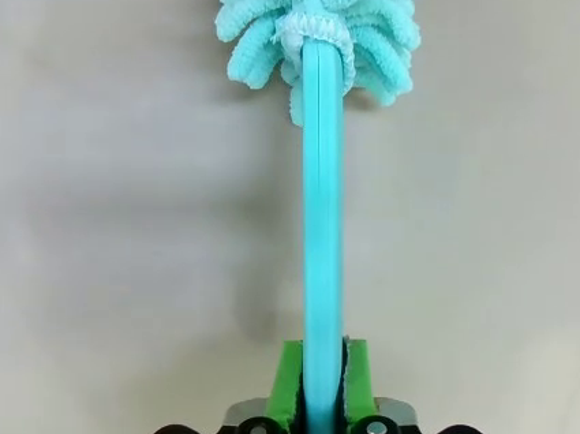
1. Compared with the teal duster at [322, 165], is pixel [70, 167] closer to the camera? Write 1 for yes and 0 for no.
0
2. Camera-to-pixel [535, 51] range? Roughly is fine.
Pixel [535, 51] sits about 22 centimeters away.
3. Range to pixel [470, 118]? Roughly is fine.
Roughly 21 centimeters from the viewpoint.
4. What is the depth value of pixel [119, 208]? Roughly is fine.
It's about 19 centimeters away.
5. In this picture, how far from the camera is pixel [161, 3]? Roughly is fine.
Looks like 19 centimeters.
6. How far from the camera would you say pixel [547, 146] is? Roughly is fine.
22 centimeters, roughly.
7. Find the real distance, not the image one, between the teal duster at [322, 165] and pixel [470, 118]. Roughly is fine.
About 11 centimeters.
